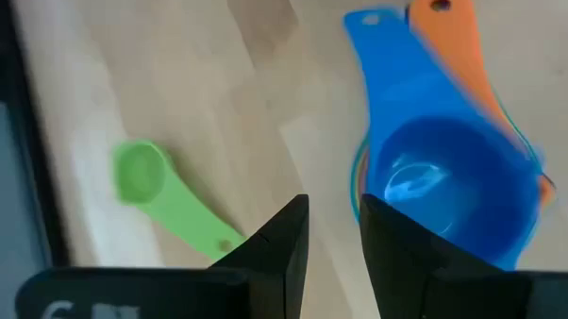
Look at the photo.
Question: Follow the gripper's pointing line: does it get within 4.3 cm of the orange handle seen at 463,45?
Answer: nope

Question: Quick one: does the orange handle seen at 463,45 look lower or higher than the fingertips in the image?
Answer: higher

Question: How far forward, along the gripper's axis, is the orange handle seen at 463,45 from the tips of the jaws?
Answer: 5.4 cm

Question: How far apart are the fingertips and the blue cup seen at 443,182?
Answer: 7.0 cm

